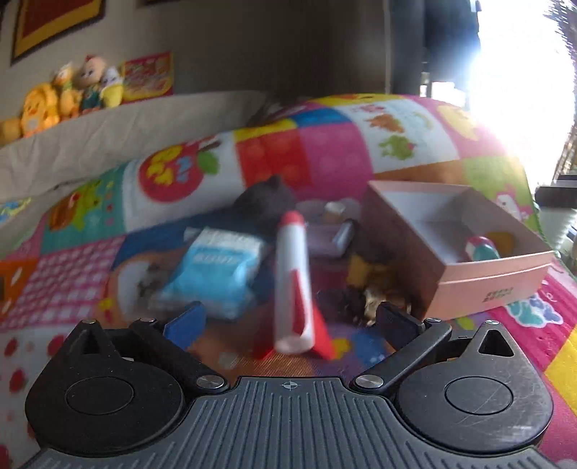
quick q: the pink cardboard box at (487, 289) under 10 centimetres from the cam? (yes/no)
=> no
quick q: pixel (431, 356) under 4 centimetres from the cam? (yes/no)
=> no
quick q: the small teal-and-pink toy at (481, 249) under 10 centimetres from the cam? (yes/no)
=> no
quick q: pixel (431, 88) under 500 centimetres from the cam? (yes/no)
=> yes
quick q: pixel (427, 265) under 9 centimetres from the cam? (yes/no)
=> no
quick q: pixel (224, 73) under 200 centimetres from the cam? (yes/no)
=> yes
